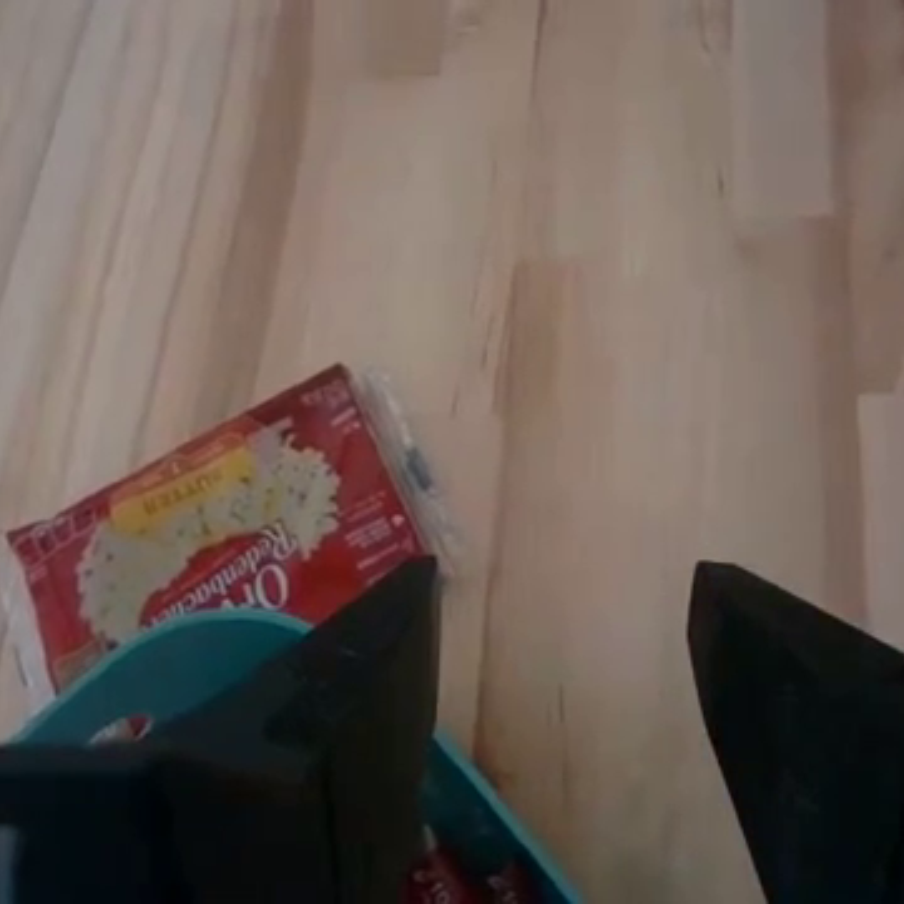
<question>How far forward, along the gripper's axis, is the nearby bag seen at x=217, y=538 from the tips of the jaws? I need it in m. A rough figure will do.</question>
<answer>around 0.19 m</answer>
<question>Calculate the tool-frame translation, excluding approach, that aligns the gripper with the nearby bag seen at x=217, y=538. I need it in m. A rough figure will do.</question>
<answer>left: 0.12 m; down: 0.08 m</answer>
